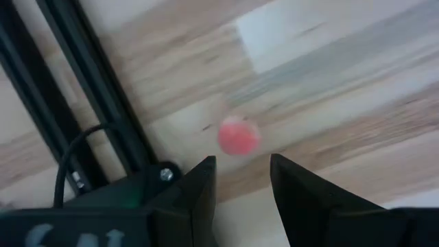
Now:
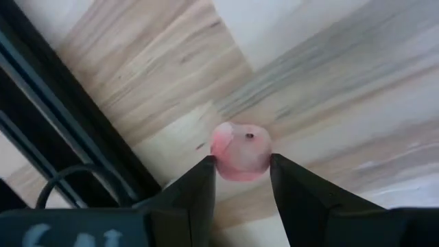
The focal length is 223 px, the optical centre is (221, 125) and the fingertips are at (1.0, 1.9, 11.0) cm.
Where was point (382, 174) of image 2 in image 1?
[338, 153]
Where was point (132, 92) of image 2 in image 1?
[158, 80]
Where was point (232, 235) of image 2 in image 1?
[225, 210]
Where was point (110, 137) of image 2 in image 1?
[129, 114]
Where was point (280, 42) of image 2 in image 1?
[284, 54]
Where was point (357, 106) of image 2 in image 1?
[330, 102]
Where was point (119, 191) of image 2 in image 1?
[129, 161]
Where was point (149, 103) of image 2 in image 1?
[168, 90]
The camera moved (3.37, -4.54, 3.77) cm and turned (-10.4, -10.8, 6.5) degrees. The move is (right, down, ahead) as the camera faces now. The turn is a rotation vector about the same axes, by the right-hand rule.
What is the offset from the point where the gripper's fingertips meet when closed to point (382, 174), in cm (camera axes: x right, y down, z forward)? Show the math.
Match in image 1: (338, 153)
Lens distortion: small
Without the rotation = (338, 153) rotated by (10.4, 10.8, -6.5) degrees = (399, 96)
Disparity in y = 96 - 174 = -78 px
Pixels from centre = 96 - 125 = -29 px
Depth = (focal length * move down - pixels from centre * move ahead) / disparity = (223 * (-4.54) - (-29) * 3.77) / (-78) = (-1012.42 - (-109.33)) / (-78) = -903.09 / (-78) = 11.6 cm
Right of the camera = (x - centre x) * depth / focal length = (382 - 221) * 11.6 / 223 = 8.4 cm
Down from the camera = (y - centre y) * depth / focal length = (174 - 125) * 11.6 / 223 = 2.5 cm
Offset = (right, down, depth) - fingertips = (8.4, 2.5, 11.6) - (1.0, 1.9, 11.0) = (7.4, 0.6, 0.6) cm
If I closed now, would that point be between the fingertips? no
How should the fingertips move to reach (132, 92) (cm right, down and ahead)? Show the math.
Match in image 1: (158, 80)
Lens distortion: small
Without the rotation = (158, 80) rotated by (10.4, 10.8, -6.5) degrees = (193, 44)
Disparity in x = 193 - 132 = 61 px
Pixels from centre = 193 - 221 = -28 px
Depth = (focal length * move right - pixels from centre * move ahead) / disparity = (223 * 3.37 - (-28) * 3.77) / 61 = (751.51 - (-105.56)) / 61 = 857.07 / 61 = 14.1 cm
Right of the camera = (x - centre x) * depth / focal length = (132 - 221) * 14.1 / 223 = -5.6 cm
Down from the camera = (y - centre y) * depth / focal length = (92 - 125) * 14.1 / 223 = -2.1 cm
Offset = (right, down, depth) - fingertips = (-5.6, -2.1, 14.1) - (1.0, 1.9, 11.0) = (-6.6, -4.0, 3.1) cm
If I closed now, would that point be between the fingertips? no
